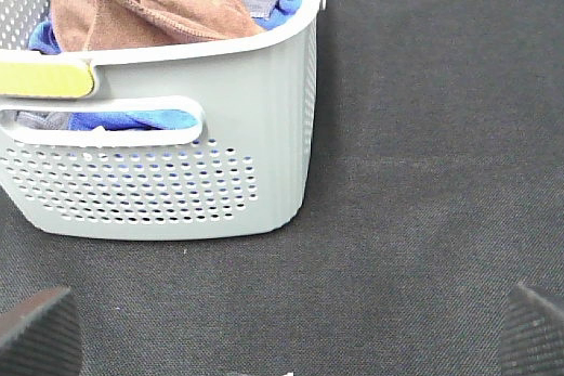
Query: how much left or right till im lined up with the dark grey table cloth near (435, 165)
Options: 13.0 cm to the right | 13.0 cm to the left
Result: 13.0 cm to the right
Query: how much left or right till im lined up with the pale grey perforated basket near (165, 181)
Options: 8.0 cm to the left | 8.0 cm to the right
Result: 8.0 cm to the left
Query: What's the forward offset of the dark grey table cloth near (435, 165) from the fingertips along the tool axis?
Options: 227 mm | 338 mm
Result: 338 mm
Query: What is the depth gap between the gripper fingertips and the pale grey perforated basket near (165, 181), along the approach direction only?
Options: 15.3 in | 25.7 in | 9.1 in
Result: 9.1 in
